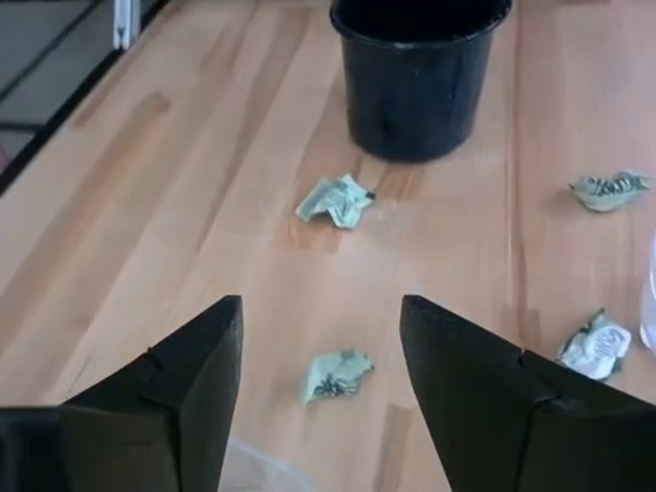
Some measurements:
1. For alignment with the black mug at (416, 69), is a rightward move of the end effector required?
yep
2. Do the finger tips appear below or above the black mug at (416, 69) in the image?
The finger tips appear below the black mug at (416, 69) in the image.
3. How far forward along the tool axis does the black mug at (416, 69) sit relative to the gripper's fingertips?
165 mm along the approach axis.
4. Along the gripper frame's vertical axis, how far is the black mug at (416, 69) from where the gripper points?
It's 59 mm up.
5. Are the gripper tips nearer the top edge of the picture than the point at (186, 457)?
Yep.
